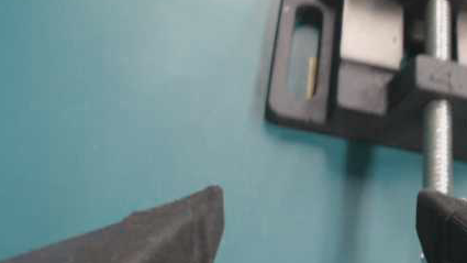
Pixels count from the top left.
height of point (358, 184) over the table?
Around 0.000 m
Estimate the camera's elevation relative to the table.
Around 0.301 m
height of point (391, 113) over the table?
Around 0.029 m
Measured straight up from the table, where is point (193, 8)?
Around 0.000 m
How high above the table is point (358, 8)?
Around 0.028 m
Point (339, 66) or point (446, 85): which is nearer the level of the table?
Point (339, 66)
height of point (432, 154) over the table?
Around 0.042 m
